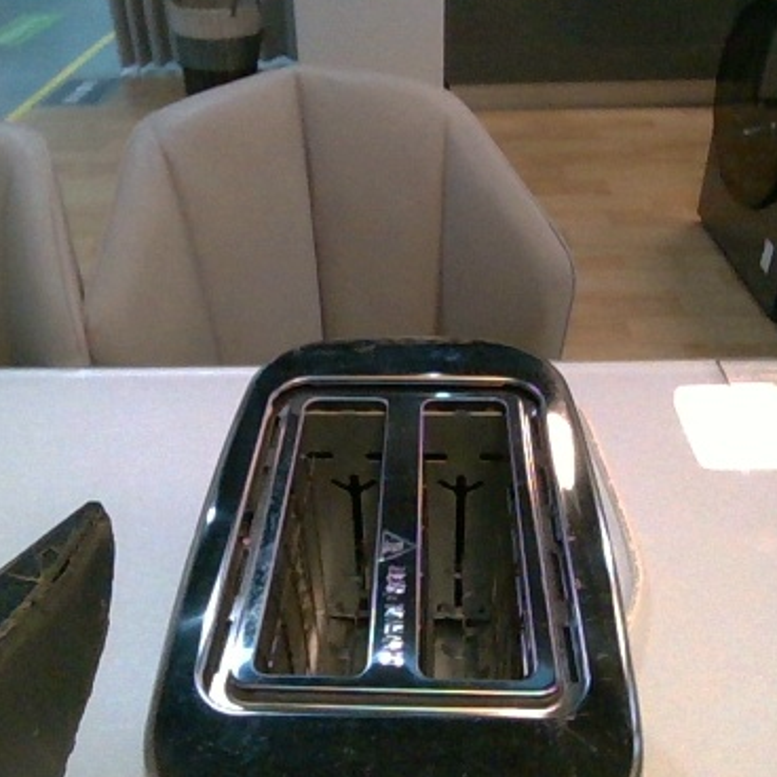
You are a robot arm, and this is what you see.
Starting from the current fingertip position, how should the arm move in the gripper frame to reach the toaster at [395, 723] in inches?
left 0.2 inches / down 5.7 inches / forward 3.1 inches
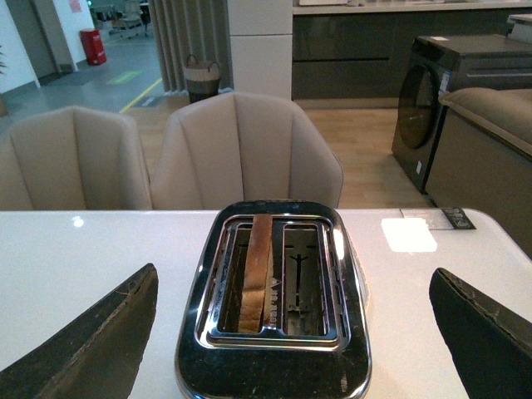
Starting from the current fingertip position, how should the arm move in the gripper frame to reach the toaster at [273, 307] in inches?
left 0.1 inches / down 5.6 inches / forward 4.6 inches
